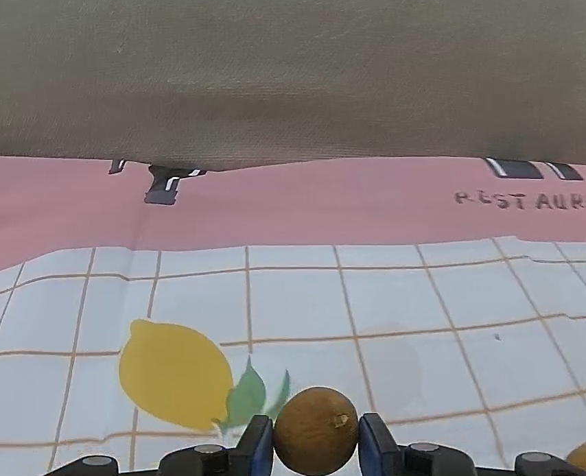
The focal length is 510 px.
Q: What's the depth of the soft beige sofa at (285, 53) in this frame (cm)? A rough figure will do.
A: Approx. 37 centimeters.
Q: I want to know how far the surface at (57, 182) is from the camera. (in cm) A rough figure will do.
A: Approx. 35 centimeters.
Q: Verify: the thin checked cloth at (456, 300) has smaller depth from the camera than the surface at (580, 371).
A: No.
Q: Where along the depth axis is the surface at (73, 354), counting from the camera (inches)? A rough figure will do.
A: Approx. 9 inches.
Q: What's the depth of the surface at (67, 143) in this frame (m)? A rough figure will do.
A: Approx. 0.38 meters.
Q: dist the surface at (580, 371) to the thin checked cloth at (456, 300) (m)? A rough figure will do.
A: Approx. 0.07 meters.
